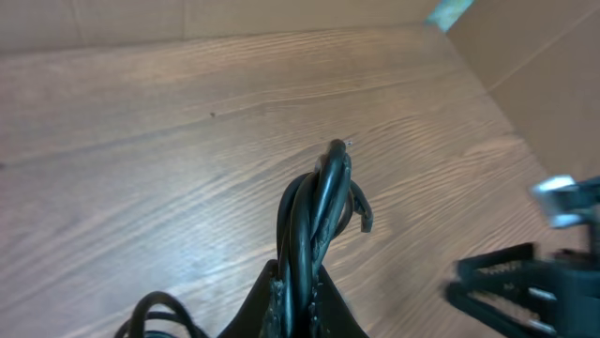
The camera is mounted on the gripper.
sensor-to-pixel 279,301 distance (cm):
8.1
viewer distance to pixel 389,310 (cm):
45.2
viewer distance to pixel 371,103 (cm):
63.6
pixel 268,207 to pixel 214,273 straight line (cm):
11.9
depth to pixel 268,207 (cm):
45.3
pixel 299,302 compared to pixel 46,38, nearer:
pixel 299,302
